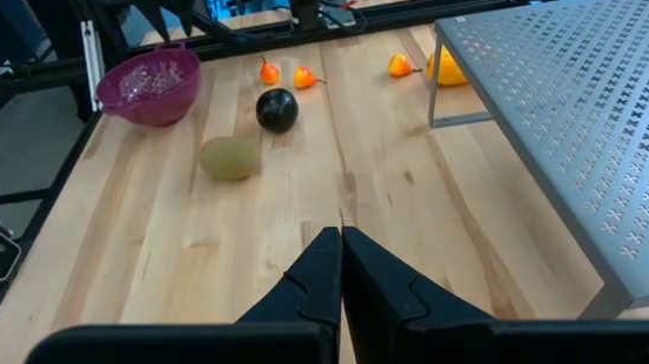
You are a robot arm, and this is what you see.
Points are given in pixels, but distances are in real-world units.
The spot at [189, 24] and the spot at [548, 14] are 490 millimeters apart.
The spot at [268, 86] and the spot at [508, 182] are 380 millimeters apart.
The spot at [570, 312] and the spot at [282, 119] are 368 millimeters apart.
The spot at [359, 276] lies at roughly 81 millimeters from the camera.
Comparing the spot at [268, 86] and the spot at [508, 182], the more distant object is the spot at [268, 86].
